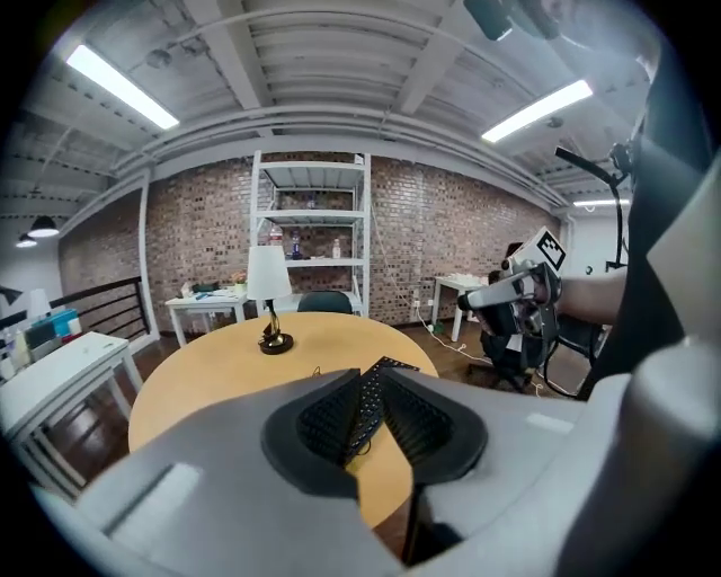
Prompt: Tell me whether the spot at pixel x=330, y=194 is closer to the camera than the keyboard at pixel x=385, y=362. Write 1 for yes and 0 for no.
Response: 0

Prompt: Tell which is farther away: the spot at pixel x=487, y=193 or the spot at pixel x=294, y=200.
Response: The spot at pixel x=487, y=193.

Prompt: farther from camera: the spot at pixel x=366, y=419 or the spot at pixel x=409, y=255?
Response: The spot at pixel x=409, y=255.

Prompt: The spot at pixel x=224, y=248 closer than the spot at pixel x=452, y=232? Write 1 for yes and 0 for no.
Response: 1

Prompt: How far are the spot at pixel x=366, y=419 and the keyboard at pixel x=385, y=362 from each other in m?
Response: 0.22 metres.

Prompt: How far apart are the spot at pixel x=409, y=255 and the spot at pixel x=224, y=248 in real space, point to point in m?
Response: 2.35 metres.

